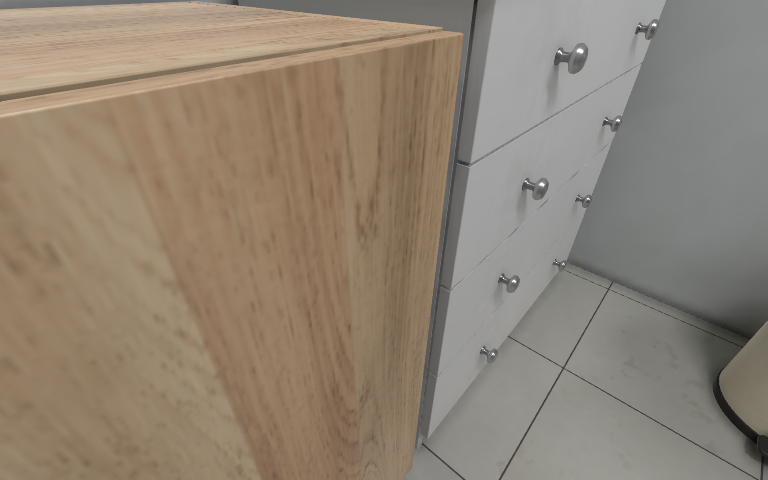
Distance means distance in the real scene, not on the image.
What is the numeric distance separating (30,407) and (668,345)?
4.270 ft

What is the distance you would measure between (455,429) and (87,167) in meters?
0.876

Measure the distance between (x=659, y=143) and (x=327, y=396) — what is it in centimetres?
110.2

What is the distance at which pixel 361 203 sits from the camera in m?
0.264

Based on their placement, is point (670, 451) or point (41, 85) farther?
point (670, 451)

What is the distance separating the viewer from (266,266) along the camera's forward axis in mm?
220

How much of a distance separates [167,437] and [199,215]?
137 millimetres

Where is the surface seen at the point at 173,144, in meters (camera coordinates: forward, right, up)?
(0.154, -0.087, 0.040)

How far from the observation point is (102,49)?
19.4cm

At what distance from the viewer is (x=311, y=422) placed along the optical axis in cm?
33.5

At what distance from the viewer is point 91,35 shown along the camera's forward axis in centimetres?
23.4

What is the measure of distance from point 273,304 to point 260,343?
0.029 metres

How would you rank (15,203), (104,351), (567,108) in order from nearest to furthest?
1. (15,203)
2. (104,351)
3. (567,108)

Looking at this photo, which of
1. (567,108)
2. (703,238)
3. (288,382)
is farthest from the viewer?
(703,238)

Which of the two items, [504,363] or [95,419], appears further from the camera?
[504,363]

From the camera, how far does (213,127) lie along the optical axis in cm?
16.4

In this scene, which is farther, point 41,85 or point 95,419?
point 95,419

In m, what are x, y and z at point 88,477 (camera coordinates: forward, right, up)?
(0.186, -0.148, -0.119)

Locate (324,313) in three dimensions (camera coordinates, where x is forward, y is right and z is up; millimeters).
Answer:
(283, -45, -56)

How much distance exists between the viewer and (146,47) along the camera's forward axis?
20.0 cm

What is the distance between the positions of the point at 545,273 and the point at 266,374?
0.917 metres

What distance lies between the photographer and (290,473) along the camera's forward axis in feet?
1.128

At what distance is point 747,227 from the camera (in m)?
0.948
